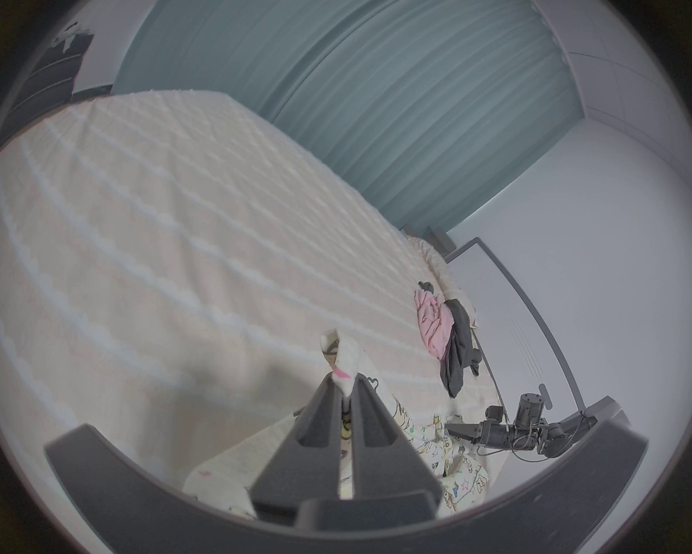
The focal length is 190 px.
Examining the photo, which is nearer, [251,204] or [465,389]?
[251,204]

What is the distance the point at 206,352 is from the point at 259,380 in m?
0.06

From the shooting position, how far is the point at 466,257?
4.643ft

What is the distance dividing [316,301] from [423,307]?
0.43 metres

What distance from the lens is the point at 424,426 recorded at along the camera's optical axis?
290mm

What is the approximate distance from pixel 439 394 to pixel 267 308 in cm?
45.6

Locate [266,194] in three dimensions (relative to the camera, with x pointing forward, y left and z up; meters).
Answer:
(0.374, 0.174, 0.182)

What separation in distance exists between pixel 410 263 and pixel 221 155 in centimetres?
86.1

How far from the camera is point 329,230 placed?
1.605 ft

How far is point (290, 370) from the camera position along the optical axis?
200 mm

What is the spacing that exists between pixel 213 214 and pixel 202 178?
9.8 cm

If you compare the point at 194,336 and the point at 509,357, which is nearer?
the point at 194,336

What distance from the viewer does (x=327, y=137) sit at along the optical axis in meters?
1.07

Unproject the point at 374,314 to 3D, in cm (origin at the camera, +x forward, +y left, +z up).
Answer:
(40.3, -6.3, -8.2)

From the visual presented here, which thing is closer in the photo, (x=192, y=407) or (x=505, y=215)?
(x=192, y=407)

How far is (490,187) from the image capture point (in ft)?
4.49

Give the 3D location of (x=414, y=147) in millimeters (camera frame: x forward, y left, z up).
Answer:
(1135, -490, 924)

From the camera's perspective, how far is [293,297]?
271 mm

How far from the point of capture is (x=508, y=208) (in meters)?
1.29

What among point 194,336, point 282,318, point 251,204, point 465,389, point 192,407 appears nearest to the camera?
point 192,407

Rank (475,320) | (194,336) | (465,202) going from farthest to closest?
(465,202) → (475,320) → (194,336)

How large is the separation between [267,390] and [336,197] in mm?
691

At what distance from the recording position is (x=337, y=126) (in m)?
1.02
